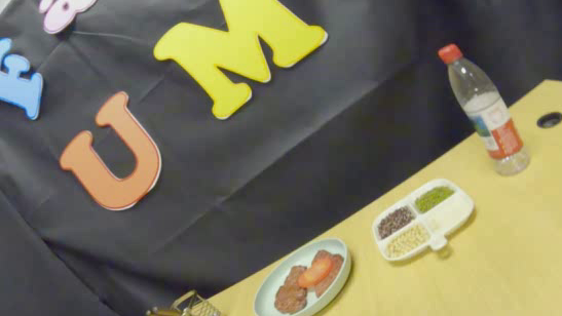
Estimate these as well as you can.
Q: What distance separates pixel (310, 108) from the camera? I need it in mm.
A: about 792 mm
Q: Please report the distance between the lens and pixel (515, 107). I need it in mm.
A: about 585 mm
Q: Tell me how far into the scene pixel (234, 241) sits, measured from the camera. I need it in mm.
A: about 863 mm
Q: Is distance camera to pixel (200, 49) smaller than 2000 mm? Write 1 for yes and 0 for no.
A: 1
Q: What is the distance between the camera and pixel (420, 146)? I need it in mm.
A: about 783 mm
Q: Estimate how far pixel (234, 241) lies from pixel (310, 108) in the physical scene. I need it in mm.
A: about 449 mm
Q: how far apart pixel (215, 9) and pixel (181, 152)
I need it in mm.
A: about 443 mm
